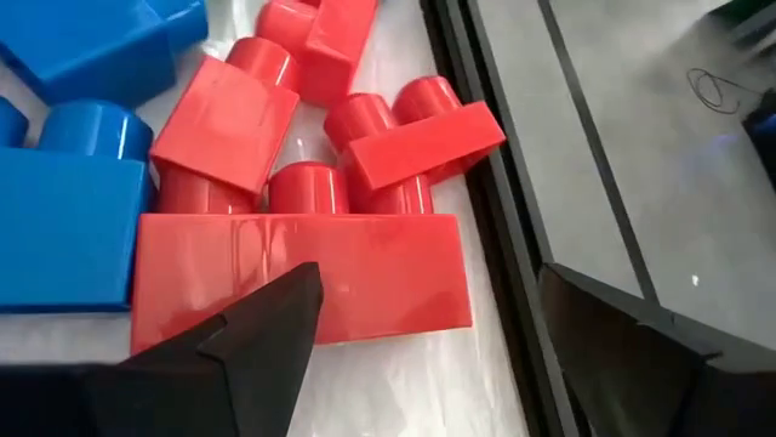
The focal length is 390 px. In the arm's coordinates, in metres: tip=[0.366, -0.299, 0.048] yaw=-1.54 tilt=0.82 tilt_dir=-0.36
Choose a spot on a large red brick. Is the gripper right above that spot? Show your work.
Large red brick: pixel (376, 279)
Going straight down, the gripper lands at: (395, 297)
Offset right in the picture ~ -0.007 m
Offset up in the picture ~ 0.005 m
Picture right, in the arm's axes = (cos(yaw), sin(yaw)) = (cos(-1.54), sin(-1.54)) = (0.031, -1.000)
Picture up, in the arm's axes = (-sin(yaw), cos(yaw)) = (1.000, 0.031)
Move = offset right * picture right + offset up * picture up = -0.007 * (0.031, -1.000) + 0.005 * (1.000, 0.031) = (0.005, 0.007) m
New position = tip + move = (0.366, -0.299) + (0.005, 0.007) = (0.371, -0.292) m
Distance to move = sqrt(0.005**2 + 0.007**2) = 0.009 m
Lined up (within 0.02 m)? 0.009 < 0.02, so yes
